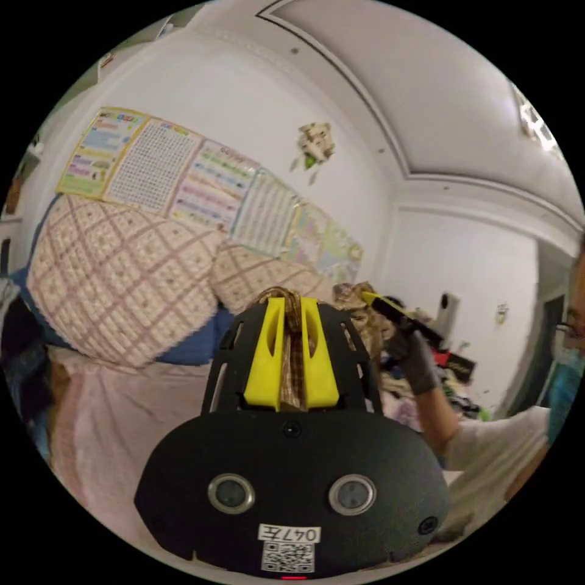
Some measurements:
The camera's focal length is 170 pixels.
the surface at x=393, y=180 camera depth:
280.4 cm
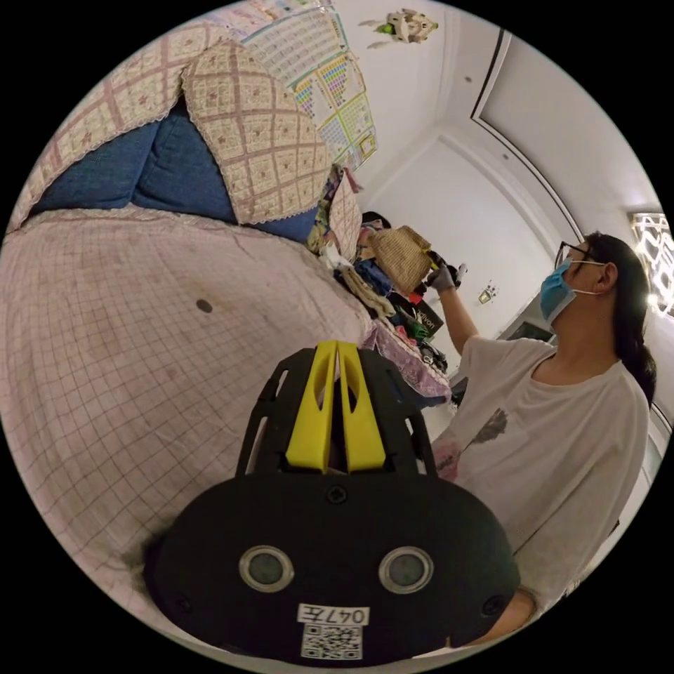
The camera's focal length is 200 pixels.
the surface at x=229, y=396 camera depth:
29.5 cm
